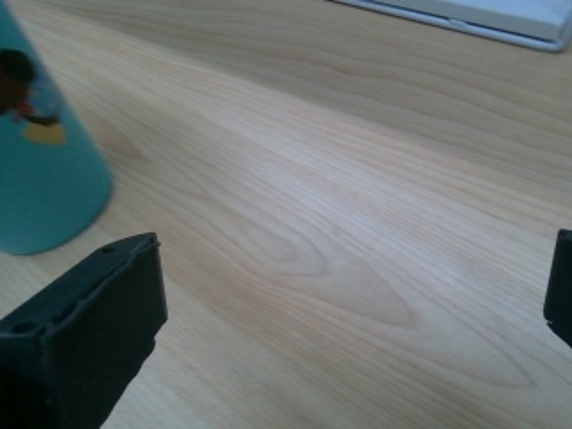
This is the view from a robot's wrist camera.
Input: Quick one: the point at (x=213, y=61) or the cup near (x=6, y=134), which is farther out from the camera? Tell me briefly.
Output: The point at (x=213, y=61).
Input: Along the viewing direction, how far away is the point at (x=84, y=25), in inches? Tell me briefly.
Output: Roughly 12.0 in from the viewpoint.
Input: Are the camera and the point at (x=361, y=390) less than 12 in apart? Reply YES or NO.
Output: YES
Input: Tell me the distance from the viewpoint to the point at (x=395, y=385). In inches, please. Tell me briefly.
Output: 4.9 in from the camera.
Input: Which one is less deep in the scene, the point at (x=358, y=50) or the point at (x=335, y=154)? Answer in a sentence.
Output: The point at (x=335, y=154) is closer.
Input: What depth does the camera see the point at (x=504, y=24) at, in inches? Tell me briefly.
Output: Roughly 8.3 in.
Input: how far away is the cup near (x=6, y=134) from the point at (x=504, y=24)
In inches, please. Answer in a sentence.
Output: I'd say 9.7 in.
